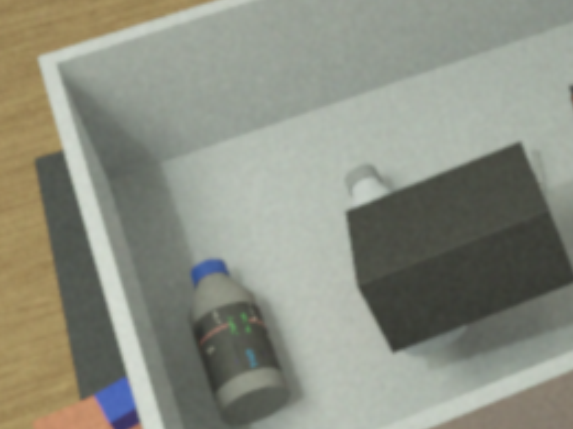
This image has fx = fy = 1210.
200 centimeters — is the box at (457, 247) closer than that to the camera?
Yes
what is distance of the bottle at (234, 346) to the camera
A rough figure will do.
That's 93 centimeters.
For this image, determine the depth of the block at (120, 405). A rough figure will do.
Looks like 96 centimeters.
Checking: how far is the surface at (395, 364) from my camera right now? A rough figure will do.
The surface at (395, 364) sits about 97 centimeters away.
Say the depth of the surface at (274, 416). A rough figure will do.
The camera is 96 centimeters from the surface at (274, 416).
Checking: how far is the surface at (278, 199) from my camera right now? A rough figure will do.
It's roughly 107 centimeters from the lens.
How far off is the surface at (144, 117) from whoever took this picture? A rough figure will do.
105 centimeters.
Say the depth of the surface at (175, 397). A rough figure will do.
Close to 98 centimeters.
